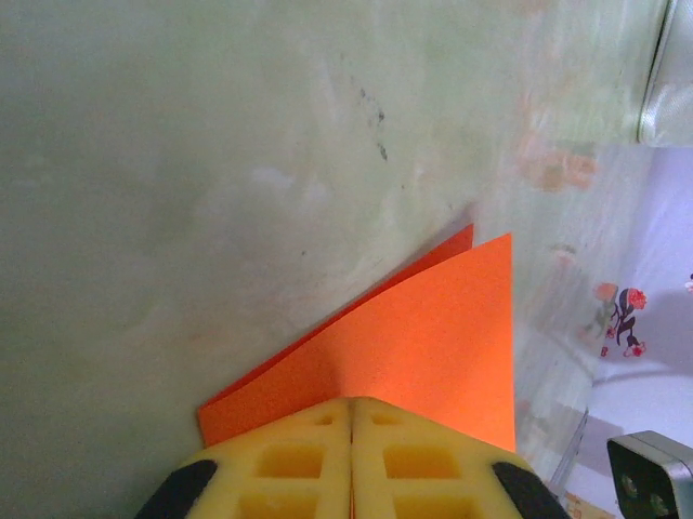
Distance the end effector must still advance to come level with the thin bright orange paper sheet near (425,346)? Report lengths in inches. Roughly 0.8 in
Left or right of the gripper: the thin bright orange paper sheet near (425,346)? Right
